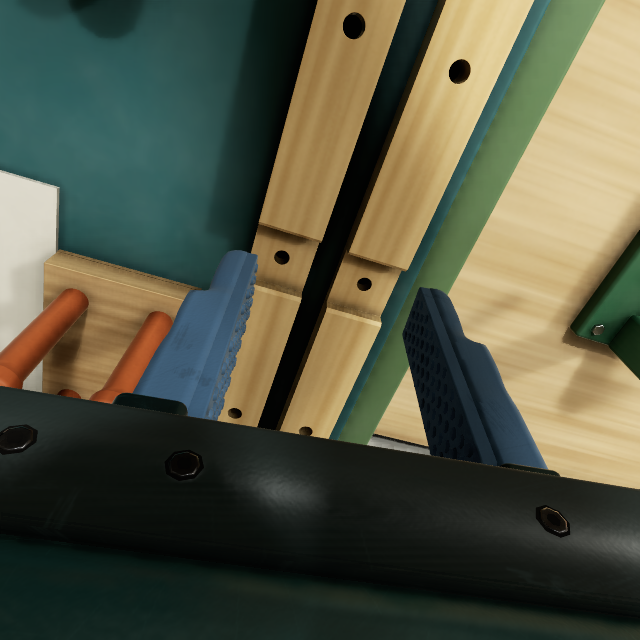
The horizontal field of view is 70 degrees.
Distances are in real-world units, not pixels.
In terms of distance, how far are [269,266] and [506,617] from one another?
235 mm

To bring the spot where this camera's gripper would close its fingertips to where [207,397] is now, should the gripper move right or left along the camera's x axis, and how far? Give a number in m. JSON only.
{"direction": "left", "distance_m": 0.026}

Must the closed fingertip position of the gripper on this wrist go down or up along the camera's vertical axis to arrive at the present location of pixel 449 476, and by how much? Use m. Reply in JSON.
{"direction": "down", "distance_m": 0.031}

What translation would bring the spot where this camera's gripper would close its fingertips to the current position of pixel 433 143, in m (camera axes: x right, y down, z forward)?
(0.052, -0.080, 0.073)

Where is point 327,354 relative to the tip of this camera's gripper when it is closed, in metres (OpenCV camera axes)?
(0.000, 0.030, 0.140)

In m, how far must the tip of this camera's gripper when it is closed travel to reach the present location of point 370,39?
0.13

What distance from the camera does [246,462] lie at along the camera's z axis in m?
0.06

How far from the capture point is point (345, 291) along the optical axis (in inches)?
10.98

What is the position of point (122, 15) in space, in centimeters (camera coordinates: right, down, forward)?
(-9.2, -14.2, 21.3)

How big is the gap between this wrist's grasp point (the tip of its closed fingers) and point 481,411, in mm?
67

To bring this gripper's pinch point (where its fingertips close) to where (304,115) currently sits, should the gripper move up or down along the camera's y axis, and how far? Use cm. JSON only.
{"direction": "up", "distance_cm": 9.0}

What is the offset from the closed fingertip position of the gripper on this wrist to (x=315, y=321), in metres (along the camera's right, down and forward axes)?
(-0.008, 0.009, 0.148)

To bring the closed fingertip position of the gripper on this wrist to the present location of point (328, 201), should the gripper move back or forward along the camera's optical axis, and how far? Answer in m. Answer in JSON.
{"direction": "forward", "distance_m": 0.088}

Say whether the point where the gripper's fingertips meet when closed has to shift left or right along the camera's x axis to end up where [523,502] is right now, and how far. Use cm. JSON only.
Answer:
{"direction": "right", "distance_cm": 2.4}

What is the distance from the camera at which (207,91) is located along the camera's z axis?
0.23m

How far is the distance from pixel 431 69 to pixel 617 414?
0.48 m

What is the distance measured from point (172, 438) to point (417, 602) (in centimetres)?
3.6

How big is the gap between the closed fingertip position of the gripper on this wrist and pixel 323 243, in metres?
0.12

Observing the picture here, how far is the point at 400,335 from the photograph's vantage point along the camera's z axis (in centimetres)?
32.1

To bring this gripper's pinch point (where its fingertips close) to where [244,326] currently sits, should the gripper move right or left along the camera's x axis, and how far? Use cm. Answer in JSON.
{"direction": "left", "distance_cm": 2.7}
